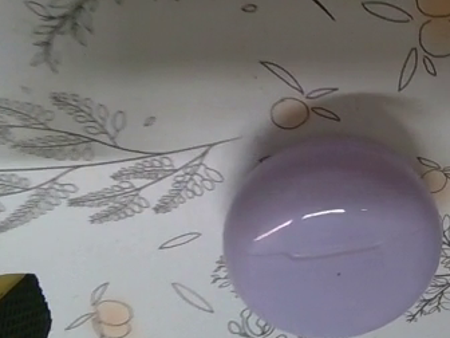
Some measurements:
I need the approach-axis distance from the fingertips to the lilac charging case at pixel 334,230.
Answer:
It's 1.8 cm.
